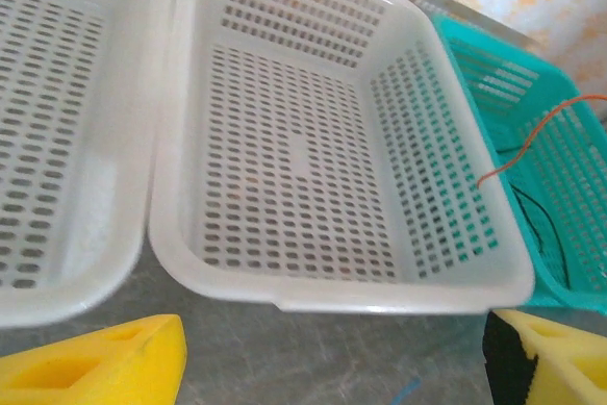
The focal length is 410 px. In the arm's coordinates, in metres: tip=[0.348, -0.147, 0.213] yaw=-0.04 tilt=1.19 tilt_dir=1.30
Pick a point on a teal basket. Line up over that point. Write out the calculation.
Teal basket: at (604, 300)
Where the gripper would land: below the picture
Error right in the picture ≈ 0.288 m
Error up in the picture ≈ 0.095 m
Picture right, in the arm's axes = (cos(yaw), sin(yaw)) = (cos(-0.04), sin(-0.04)) = (0.999, -0.040)
Picture up, in the arm's axes = (-sin(yaw), cos(yaw)) = (0.040, 0.999)
Move = error right * picture right + error up * picture up = 0.288 * (0.999, -0.040) + 0.095 * (0.040, 0.999) = (0.292, 0.083) m
Goal = tip + move = (0.348, -0.147) + (0.292, 0.083) = (0.640, -0.064) m
Distance to move = sqrt(0.292^2 + 0.083^2) = 0.304 m
Lined up before the move (within 0.02 m)? 0.304 >= 0.02, so no
